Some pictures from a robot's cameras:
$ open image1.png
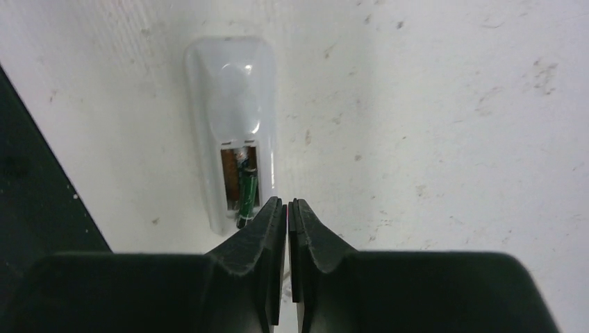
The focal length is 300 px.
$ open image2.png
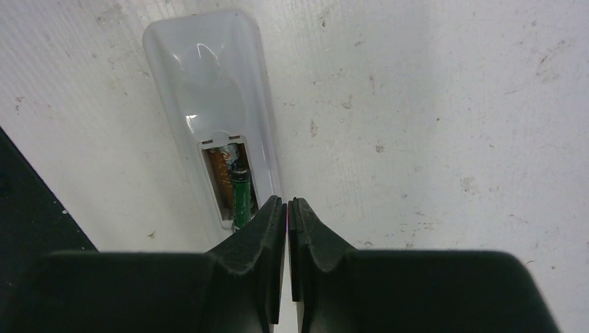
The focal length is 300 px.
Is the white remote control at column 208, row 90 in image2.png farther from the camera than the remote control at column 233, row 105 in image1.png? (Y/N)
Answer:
N.
